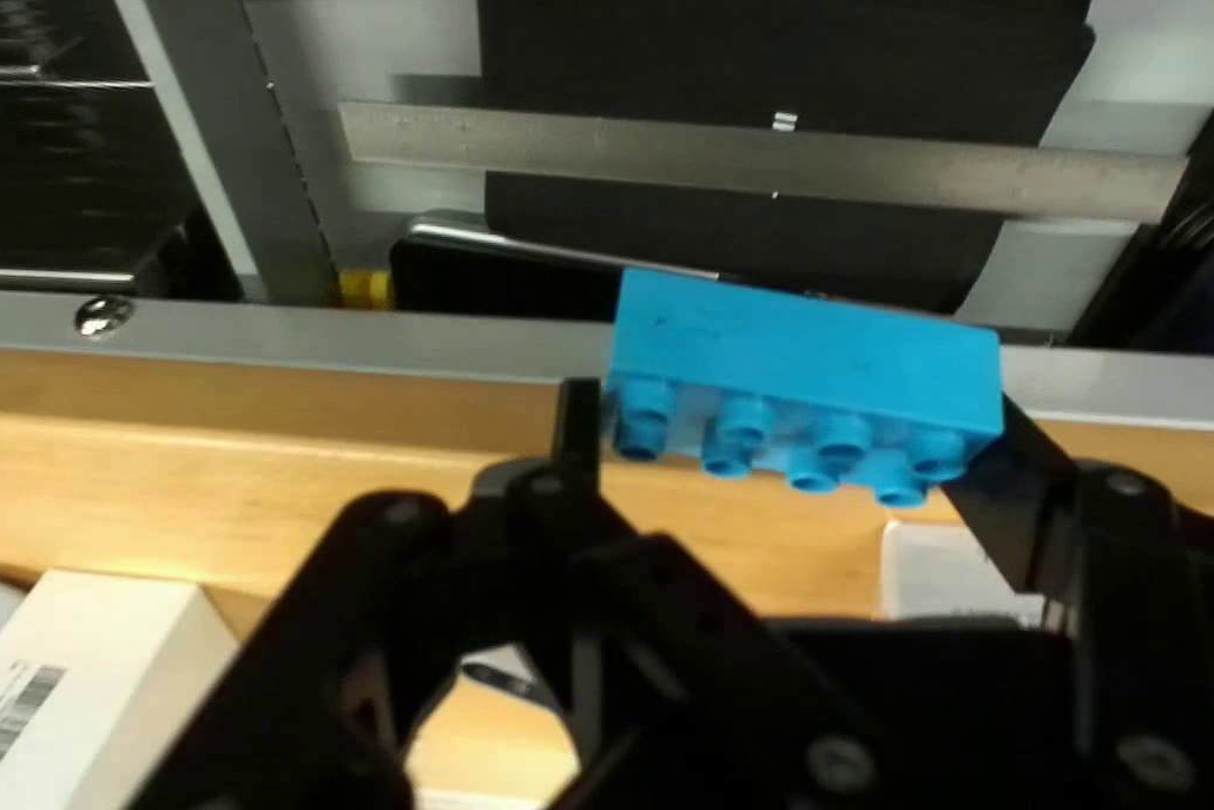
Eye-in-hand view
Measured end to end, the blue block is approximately 0.066 m.
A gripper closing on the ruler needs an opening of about 0.026 m.
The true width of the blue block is 0.034 m.
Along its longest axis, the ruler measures 0.305 m.
